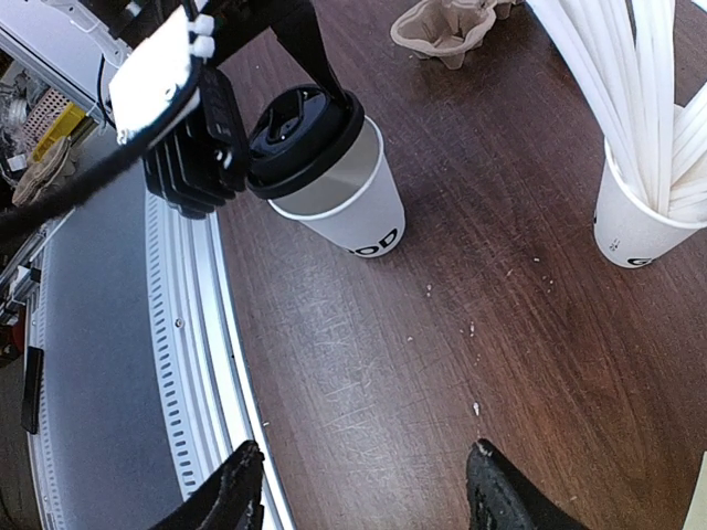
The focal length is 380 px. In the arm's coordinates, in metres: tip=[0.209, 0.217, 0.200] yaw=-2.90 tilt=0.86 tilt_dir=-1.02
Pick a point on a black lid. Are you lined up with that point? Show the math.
Black lid: at (305, 131)
Where the gripper would land, going straight down: (450, 425)
Gap right in the picture ~ -0.043 m
Gap up in the picture ~ 0.155 m
Picture right, in the arm's axes = (cos(yaw), sin(yaw)) = (cos(-2.90), sin(-2.90)) = (-0.971, -0.239)
Picture up, in the arm's axes = (-sin(yaw), cos(yaw)) = (0.239, -0.971)
Move = gap right * picture right + gap up * picture up = -0.043 * (-0.971, -0.239) + 0.155 * (0.239, -0.971) = (0.079, -0.140) m
Target = tip + move = (0.209, 0.217) + (0.079, -0.140) = (0.288, 0.077) m
Length of the move = sqrt(0.079**2 + (-0.140)**2) = 0.161 m
Lined up (within 0.02 m)? 0.161 >= 0.02, so no
